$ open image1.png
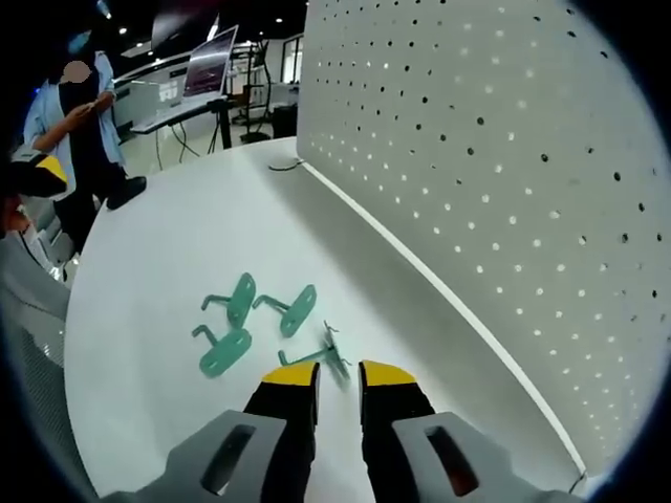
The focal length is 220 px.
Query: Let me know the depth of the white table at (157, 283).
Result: The depth is 0.166 m.
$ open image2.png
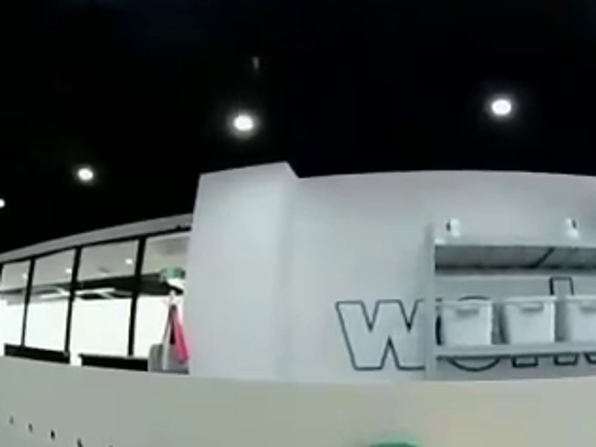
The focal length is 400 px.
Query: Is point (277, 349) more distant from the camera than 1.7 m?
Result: Yes.
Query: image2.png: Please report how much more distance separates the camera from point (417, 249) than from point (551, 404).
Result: 2.500 m behind.
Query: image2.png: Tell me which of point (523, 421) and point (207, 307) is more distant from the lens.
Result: Farther: point (207, 307)
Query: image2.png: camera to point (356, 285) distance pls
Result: Estimated at 2.623 m.
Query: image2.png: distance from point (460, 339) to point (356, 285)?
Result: The distance is about 0.938 m.
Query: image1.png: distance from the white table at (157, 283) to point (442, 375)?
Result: About 0.271 m apart.
